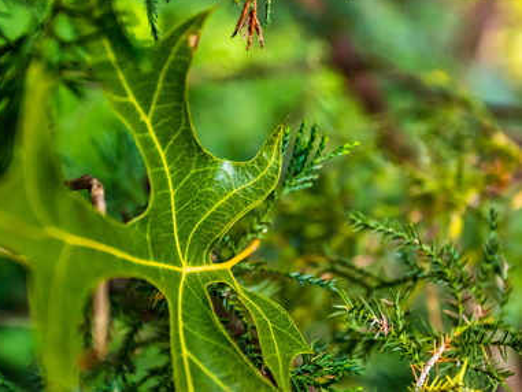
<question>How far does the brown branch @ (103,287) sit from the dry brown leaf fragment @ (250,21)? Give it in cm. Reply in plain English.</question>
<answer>Roughly 11.4 centimetres in a straight line.</answer>
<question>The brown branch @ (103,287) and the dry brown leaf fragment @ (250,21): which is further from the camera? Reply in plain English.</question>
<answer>The brown branch is the more distant one.</answer>
